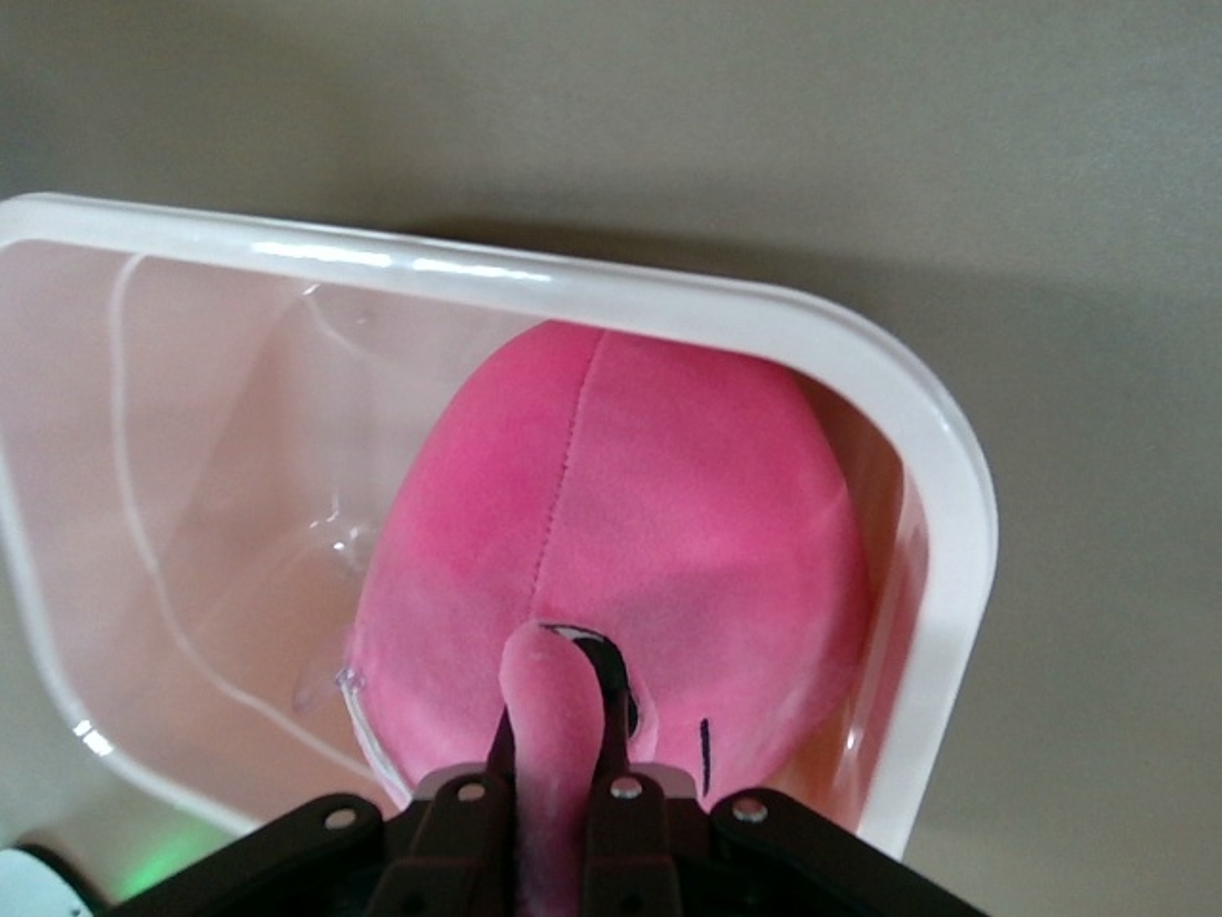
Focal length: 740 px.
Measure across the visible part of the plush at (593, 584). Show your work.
Real size ≈ 13.5 cm
Edge pixels: (433, 430), (780, 763)
Size in pixels = √((780 - 433)² + (763 - 430)²) = 481 px
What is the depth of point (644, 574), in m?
0.172
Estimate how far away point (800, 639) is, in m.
0.196
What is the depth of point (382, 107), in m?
0.320
